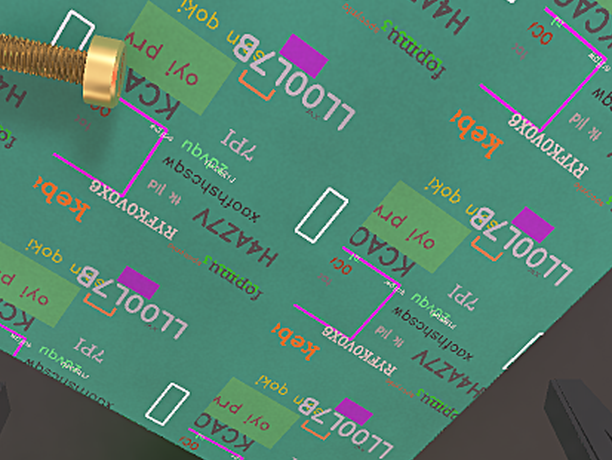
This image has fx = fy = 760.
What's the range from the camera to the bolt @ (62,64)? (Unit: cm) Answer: 12.5 centimetres.
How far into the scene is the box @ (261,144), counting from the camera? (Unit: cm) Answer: 14.1 centimetres.
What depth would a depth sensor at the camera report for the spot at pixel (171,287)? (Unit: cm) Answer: 15.3 centimetres.
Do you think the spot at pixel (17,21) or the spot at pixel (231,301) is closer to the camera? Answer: The spot at pixel (17,21).
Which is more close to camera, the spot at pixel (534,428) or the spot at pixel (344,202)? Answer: The spot at pixel (344,202).
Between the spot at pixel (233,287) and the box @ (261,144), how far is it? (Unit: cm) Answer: 3.1 centimetres.
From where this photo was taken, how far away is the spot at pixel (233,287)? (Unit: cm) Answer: 15.3 centimetres.
